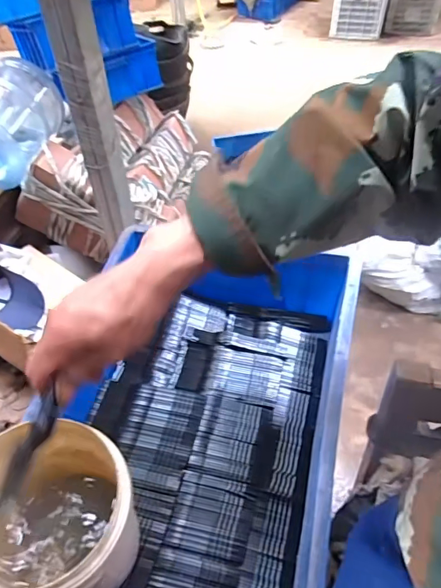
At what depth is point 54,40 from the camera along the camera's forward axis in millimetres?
1034

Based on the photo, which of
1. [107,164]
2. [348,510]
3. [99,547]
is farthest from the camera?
[107,164]

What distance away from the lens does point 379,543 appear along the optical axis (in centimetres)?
33.4

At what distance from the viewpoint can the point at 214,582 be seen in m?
0.460

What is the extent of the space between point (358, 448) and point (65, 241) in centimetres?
124.2

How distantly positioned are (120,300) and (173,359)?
0.371 m

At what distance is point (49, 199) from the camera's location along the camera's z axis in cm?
149.6

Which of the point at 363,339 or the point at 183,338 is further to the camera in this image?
the point at 363,339

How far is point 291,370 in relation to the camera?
652 mm

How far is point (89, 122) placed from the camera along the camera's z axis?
3.840 ft

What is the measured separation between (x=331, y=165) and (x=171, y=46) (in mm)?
2186

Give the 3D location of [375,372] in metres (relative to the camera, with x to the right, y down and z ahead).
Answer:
(0.509, 0.265, 1.475)

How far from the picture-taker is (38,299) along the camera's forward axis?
1.346 m

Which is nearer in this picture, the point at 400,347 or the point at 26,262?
the point at 26,262

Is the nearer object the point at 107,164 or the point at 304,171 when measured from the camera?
the point at 304,171

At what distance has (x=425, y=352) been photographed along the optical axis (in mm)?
1542

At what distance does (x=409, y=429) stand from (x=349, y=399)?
1035 millimetres

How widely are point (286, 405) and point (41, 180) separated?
47.83 inches

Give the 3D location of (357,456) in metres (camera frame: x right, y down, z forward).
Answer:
(0.394, 0.470, 1.262)

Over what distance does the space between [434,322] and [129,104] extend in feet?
4.710

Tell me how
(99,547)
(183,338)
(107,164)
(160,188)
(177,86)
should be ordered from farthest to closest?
(177,86)
(160,188)
(107,164)
(183,338)
(99,547)

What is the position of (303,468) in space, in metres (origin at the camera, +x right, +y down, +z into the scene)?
(0.108, 0.226, 0.561)

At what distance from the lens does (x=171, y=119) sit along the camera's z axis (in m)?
1.979
